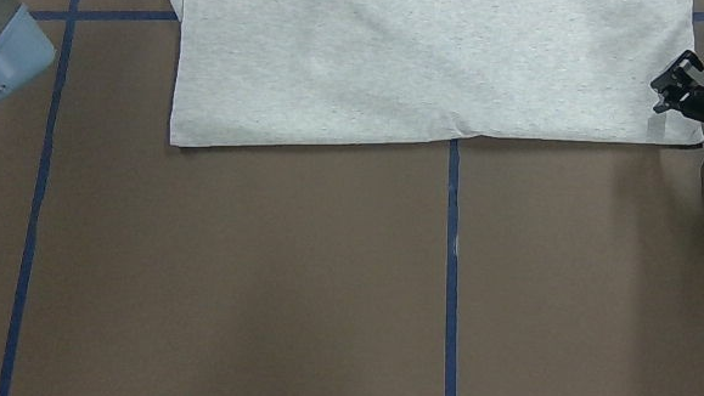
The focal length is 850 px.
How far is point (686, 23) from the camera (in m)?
0.867
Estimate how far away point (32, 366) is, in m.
0.765
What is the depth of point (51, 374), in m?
0.765
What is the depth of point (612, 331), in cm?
78.6
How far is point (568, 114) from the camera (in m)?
0.843
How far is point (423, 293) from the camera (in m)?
0.795
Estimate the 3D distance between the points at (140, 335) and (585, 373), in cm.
40.9
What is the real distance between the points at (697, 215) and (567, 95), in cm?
17.3
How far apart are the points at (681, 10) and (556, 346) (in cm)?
36.2
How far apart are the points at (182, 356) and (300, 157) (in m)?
0.213
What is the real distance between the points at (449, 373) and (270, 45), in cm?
37.4
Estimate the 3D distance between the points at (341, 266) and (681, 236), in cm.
32.7
